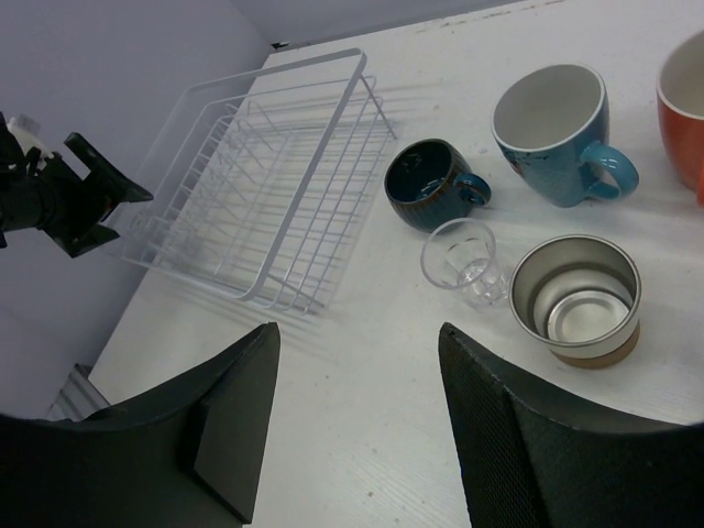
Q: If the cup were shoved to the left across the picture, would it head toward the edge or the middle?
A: the middle
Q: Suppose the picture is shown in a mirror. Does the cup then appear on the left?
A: yes
